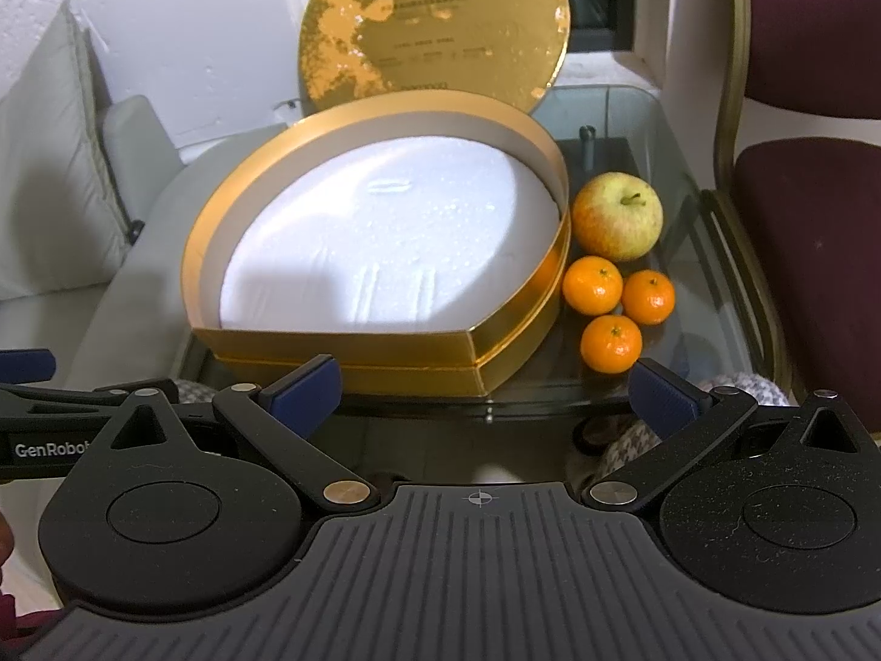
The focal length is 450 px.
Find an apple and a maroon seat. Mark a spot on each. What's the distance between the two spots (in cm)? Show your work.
Apple: pixel (618, 214), depth ≈ 35.4 cm
Maroon seat: pixel (850, 228), depth ≈ 38.4 cm
Gap in the image plane ≈ 30.1 cm
Depth gap = 38.4 − 35.4 = 3.0 cm
Total distance = √(gap in the image plane² + depth gap²) = √(30.1² + 3.0²) = 30.2 cm
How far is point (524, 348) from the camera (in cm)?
33.2
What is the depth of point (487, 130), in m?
0.475
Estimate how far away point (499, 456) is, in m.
0.739
